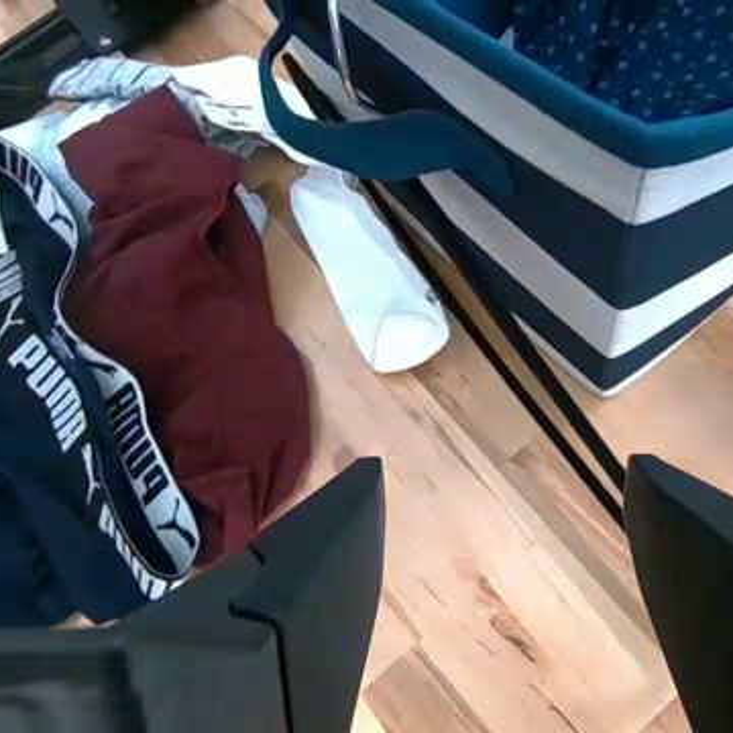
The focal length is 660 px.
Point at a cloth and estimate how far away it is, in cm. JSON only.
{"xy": [165, 304], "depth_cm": 41.8}
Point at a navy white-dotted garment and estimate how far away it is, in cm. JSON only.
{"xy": [677, 60], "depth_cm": 37.0}
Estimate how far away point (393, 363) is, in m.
0.406
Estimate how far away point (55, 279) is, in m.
0.419
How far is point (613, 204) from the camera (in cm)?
16.3
